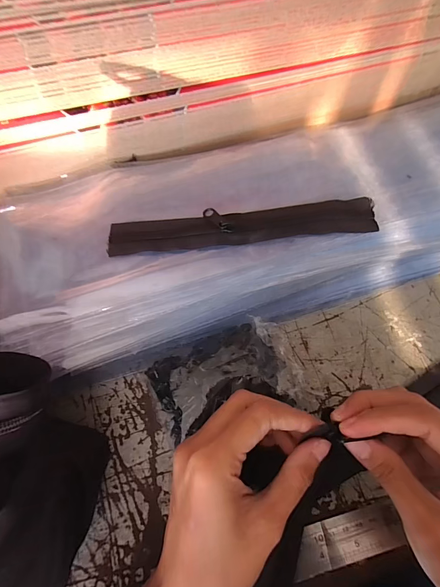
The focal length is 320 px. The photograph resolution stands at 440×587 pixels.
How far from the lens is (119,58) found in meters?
0.239

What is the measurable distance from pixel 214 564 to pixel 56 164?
31.0 centimetres

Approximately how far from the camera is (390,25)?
273mm

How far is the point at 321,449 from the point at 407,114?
0.328 meters

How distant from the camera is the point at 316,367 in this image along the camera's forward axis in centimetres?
26.5

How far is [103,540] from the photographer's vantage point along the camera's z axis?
0.718 ft

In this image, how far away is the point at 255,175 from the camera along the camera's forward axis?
0.279 m

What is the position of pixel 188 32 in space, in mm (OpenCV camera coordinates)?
(-24, -195, 239)

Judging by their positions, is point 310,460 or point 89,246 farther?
point 89,246

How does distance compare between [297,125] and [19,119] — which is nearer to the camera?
[19,119]

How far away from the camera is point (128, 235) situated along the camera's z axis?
25.1cm

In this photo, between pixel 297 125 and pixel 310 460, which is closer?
pixel 310 460

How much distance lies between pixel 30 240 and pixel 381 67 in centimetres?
35.3

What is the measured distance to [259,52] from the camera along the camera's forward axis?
0.262m

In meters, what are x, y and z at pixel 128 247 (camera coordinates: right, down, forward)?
(-0.071, -0.036, 0.248)

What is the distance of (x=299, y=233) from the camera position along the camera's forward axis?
0.816 feet

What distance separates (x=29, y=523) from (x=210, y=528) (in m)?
0.083

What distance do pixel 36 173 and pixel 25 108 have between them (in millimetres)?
53

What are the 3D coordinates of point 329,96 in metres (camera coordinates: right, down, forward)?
(0.107, -0.192, 0.312)

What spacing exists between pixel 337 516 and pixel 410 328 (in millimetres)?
161

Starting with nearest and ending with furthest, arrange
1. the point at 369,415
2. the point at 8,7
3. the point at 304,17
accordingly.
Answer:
the point at 369,415 → the point at 8,7 → the point at 304,17

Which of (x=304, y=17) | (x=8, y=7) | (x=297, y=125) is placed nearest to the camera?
(x=8, y=7)

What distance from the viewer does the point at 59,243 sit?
25.4cm
